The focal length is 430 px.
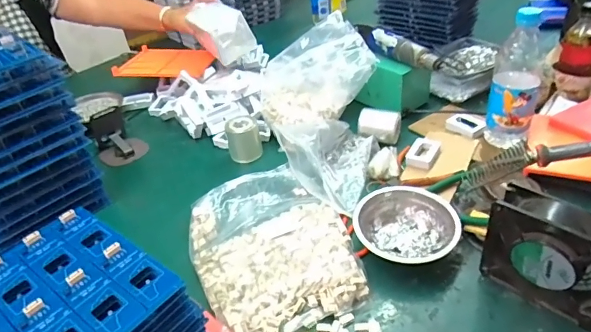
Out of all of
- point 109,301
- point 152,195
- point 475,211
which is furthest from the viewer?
point 152,195

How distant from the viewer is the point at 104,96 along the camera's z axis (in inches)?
38.09

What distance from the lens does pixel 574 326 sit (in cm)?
44.6

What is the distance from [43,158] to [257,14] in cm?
92.4

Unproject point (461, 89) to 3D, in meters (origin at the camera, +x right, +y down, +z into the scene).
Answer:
(0.327, -0.152, 0.842)

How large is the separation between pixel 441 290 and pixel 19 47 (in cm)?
63.2

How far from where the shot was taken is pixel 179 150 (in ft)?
2.721

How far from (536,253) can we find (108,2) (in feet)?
3.519

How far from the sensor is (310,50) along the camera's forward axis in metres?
0.765

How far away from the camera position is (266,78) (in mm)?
846

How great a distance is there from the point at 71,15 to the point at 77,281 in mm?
985

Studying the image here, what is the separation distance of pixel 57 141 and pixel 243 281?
355mm

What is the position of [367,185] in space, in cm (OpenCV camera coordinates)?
(11.4, 3.1, 67.6)

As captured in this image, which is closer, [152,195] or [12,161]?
[12,161]

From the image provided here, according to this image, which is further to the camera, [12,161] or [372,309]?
[12,161]

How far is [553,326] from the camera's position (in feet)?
1.463

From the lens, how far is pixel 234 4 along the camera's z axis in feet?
4.184

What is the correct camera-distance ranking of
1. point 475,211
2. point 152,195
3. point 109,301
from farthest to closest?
1. point 152,195
2. point 475,211
3. point 109,301

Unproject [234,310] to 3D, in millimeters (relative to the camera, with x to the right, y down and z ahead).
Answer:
(-67, 160, 470)

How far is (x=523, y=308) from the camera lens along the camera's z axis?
46.8 cm

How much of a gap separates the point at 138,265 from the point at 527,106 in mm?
600

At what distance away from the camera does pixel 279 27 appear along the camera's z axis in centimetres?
137.9

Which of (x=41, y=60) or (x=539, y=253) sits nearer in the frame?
(x=539, y=253)
